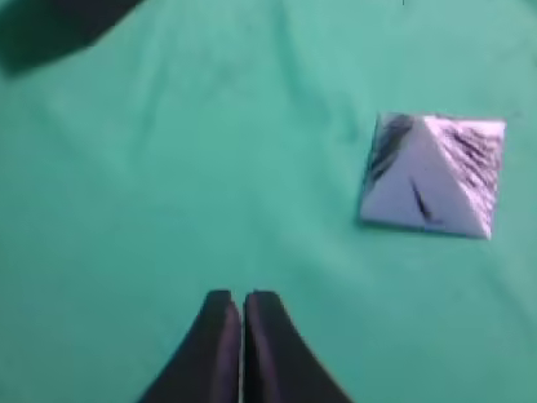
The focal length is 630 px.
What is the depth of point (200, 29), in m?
0.40
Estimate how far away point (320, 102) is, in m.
0.34
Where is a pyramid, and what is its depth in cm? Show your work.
Position in the image: (433, 171)
Edge pixels: (368, 163), (497, 180)
Apparent span = √((497 − 368)² + (180 − 163)²) = 130 px
Physical span ≈ 5.9 cm
Distance = focal length × physical span ÷ apparent span = 630 × 5.9 ÷ 130 = 28.6 cm
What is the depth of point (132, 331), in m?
0.33
